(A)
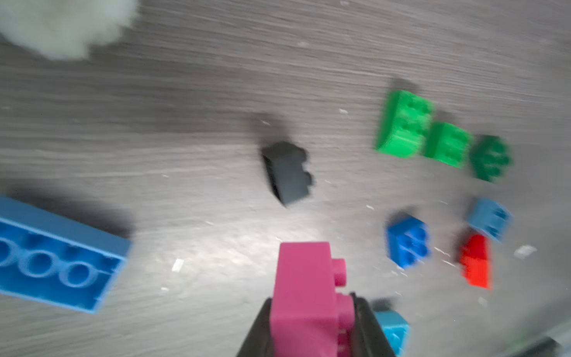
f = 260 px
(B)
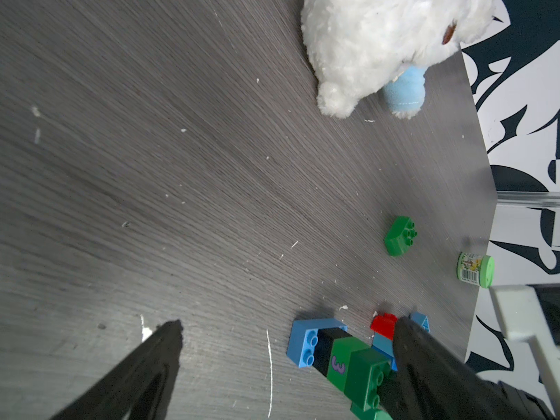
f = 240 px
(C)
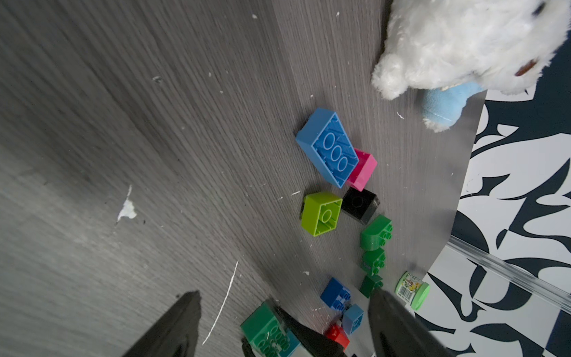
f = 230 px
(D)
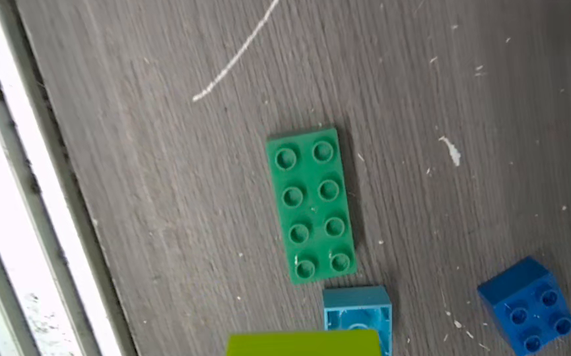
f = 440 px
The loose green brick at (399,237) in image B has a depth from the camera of 31.3 centimetres.
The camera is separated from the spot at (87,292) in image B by 13.4 centimetres.
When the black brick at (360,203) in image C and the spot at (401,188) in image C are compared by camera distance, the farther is the spot at (401,188) in image C.
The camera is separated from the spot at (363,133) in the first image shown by 20.9 centimetres.
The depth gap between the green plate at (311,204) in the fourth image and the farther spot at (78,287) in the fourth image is 3.2 centimetres.
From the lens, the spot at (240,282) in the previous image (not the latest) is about 20.5 centimetres away.
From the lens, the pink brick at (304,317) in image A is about 7.1 centimetres away.
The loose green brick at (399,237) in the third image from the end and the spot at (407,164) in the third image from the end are 11.0 centimetres apart.
